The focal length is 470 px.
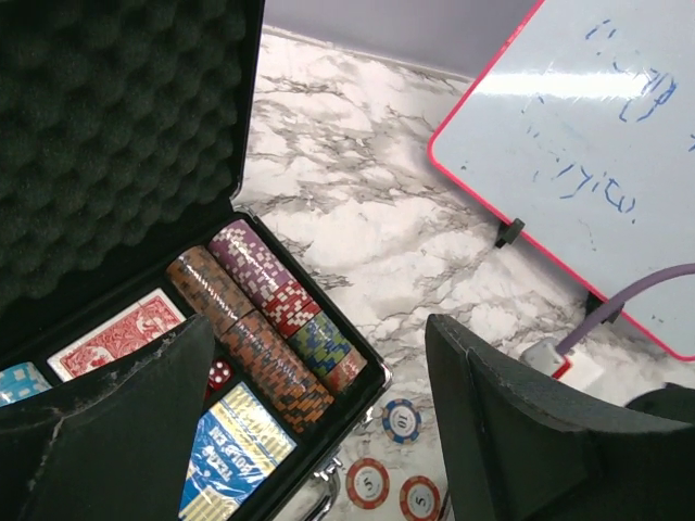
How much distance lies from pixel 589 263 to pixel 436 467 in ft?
1.013

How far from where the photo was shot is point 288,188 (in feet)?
1.595

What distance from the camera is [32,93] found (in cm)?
21.9

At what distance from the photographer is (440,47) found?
2.146 feet

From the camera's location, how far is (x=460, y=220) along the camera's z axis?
0.571 m

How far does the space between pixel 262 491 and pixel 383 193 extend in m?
0.333

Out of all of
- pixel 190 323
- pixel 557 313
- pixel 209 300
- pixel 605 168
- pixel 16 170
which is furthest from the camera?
pixel 557 313

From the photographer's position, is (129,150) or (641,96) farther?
(641,96)

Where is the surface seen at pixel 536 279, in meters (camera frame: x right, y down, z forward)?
(0.234, 0.024, 0.582)

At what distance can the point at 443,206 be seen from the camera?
570 mm

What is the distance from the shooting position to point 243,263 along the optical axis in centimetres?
38.3

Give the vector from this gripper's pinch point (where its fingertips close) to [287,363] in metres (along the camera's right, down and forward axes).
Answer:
(-0.038, 0.058, 0.210)

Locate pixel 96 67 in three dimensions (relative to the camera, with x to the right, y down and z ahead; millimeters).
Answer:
(-127, -97, 236)

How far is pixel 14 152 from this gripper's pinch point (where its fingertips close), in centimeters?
19.3

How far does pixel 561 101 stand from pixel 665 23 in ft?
0.404

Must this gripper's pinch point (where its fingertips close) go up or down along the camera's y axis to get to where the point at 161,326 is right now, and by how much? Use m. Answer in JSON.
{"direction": "down", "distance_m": 0.029}

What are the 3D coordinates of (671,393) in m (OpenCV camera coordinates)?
(0.168, 0.069, 0.241)

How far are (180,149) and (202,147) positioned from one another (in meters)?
0.018

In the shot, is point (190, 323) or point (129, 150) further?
point (129, 150)

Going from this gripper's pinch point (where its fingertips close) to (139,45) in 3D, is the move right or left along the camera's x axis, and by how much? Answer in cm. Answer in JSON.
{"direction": "left", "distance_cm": 10.2}

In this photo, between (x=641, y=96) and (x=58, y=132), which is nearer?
(x=58, y=132)

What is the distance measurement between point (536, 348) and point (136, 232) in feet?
0.996

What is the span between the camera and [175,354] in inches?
4.39

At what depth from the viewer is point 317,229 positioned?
1.574 ft

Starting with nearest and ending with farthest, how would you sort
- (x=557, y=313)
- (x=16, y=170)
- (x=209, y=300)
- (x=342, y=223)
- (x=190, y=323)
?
(x=190, y=323) < (x=16, y=170) < (x=209, y=300) < (x=342, y=223) < (x=557, y=313)

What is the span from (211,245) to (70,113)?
160 mm

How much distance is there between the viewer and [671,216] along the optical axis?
534 millimetres
